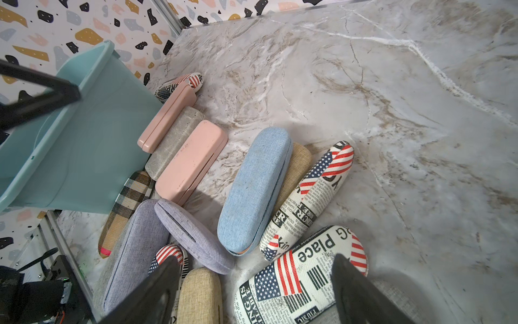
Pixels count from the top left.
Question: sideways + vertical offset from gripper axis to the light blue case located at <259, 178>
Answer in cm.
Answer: 0.4 to the right; 2.8 down

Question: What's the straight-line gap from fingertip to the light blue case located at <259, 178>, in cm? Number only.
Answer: 12.8

